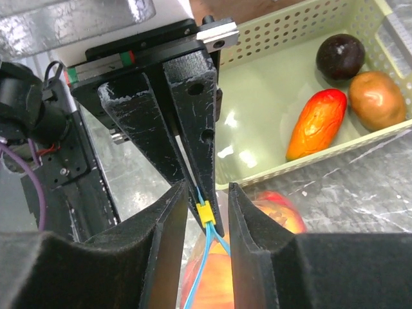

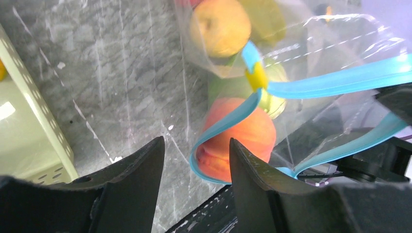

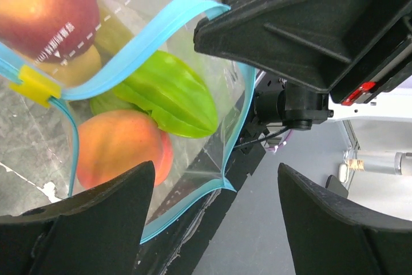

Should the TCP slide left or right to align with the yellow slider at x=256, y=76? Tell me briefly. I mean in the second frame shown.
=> Looks like right.
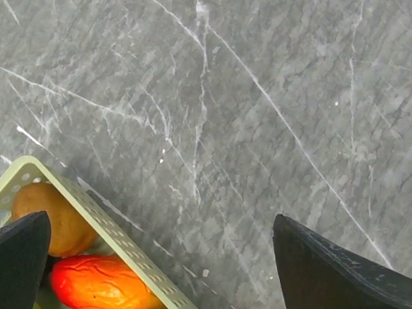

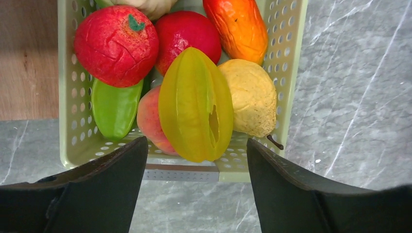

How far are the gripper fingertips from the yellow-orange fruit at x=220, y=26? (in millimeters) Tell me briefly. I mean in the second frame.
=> Around 158 mm to the yellow-orange fruit at x=220, y=26.
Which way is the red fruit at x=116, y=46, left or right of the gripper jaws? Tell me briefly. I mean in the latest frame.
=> Should be left.
